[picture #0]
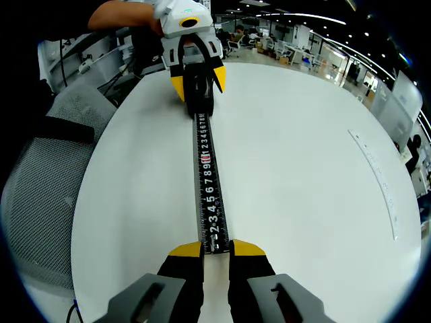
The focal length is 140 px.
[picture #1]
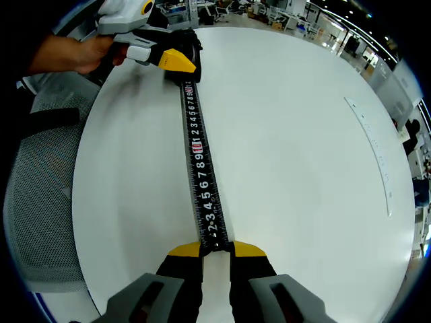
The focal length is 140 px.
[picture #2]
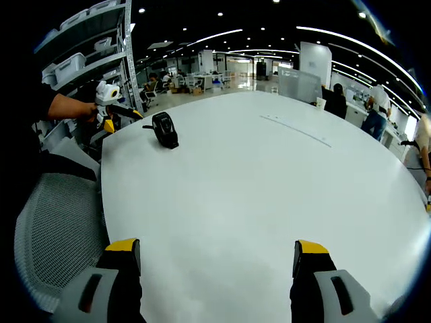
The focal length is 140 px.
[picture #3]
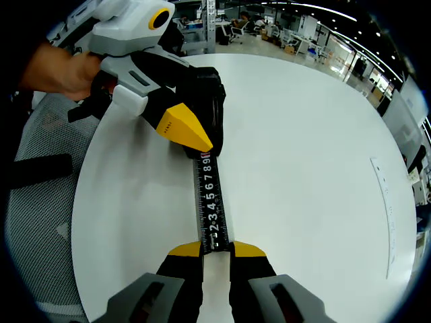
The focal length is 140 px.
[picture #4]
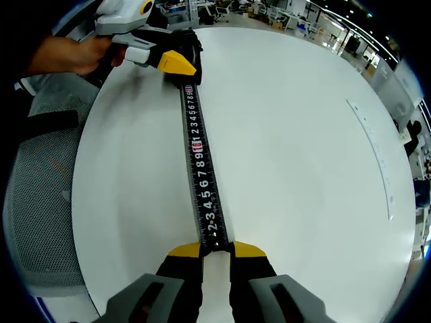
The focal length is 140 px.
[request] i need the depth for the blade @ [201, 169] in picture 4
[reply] 0.129 metres.
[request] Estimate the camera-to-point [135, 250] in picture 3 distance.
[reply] 0.119 metres.
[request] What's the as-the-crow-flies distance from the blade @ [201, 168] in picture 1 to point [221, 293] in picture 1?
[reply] 0.134 metres.
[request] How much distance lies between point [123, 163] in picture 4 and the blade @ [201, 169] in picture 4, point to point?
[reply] 0.105 metres.
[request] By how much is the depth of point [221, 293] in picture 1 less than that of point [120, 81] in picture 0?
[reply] 0.666 metres.
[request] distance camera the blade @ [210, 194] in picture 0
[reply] 0.142 metres.
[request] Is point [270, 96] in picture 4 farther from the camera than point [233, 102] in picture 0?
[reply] No.
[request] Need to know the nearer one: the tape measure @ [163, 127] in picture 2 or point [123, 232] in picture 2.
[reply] Point [123, 232] in picture 2.
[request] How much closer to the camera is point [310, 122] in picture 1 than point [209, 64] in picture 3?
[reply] 0.144 metres.
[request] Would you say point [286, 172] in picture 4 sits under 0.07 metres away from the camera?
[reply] No.
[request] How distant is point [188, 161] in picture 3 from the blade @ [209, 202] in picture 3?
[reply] 0.065 metres.
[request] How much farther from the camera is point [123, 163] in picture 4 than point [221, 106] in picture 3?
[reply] 0.027 metres.
